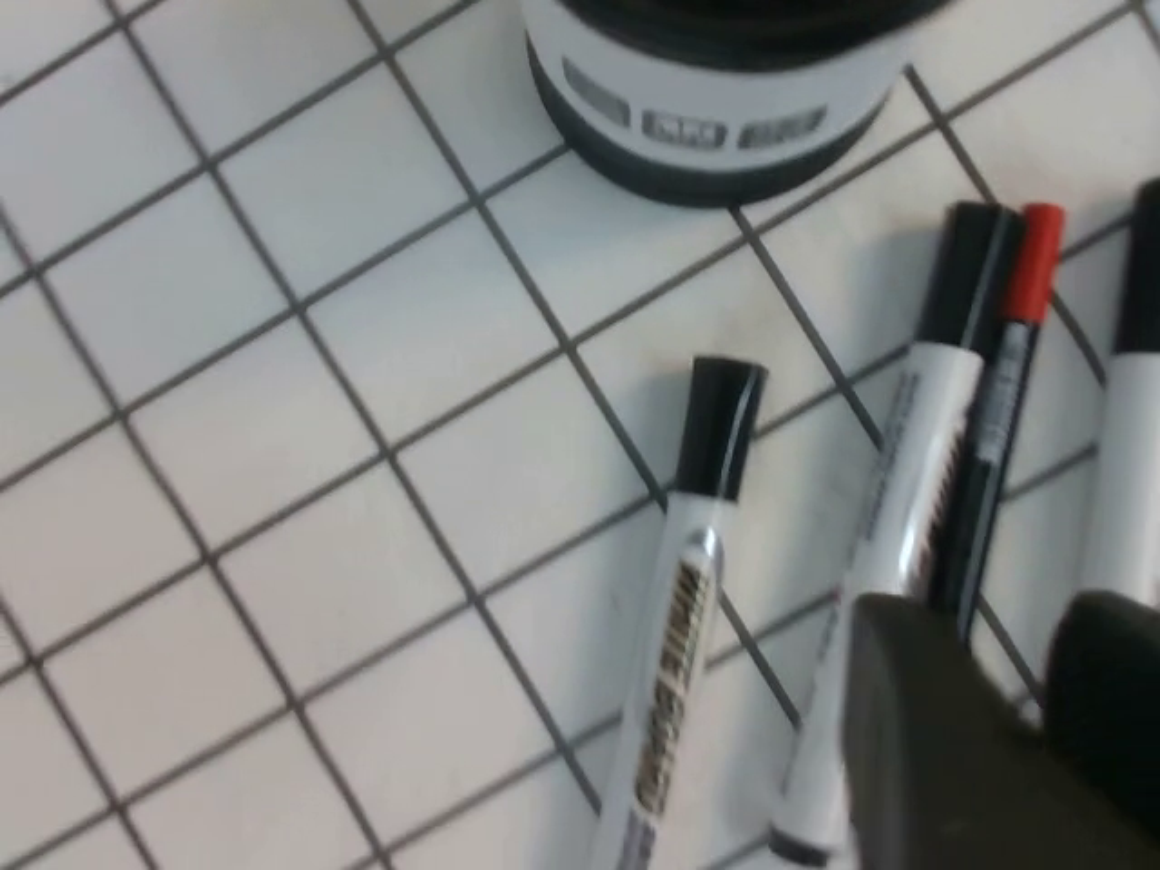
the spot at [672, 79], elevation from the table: 7.3 cm
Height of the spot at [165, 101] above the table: 0.0 cm
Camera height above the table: 25.2 cm
